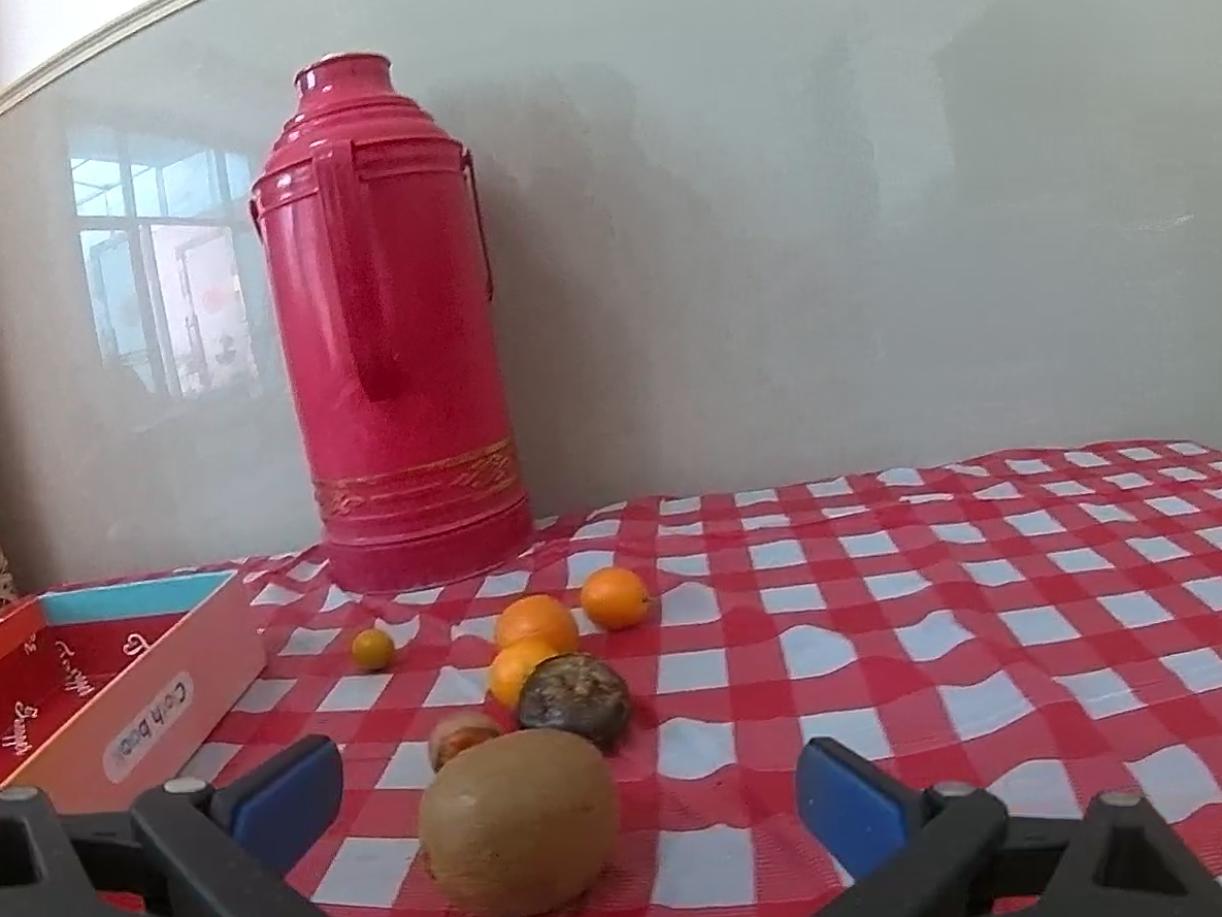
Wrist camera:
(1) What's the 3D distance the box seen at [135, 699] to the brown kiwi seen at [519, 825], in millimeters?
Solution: 191
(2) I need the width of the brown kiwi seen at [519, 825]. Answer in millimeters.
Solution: 55
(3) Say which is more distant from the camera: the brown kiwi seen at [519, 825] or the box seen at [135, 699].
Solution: box
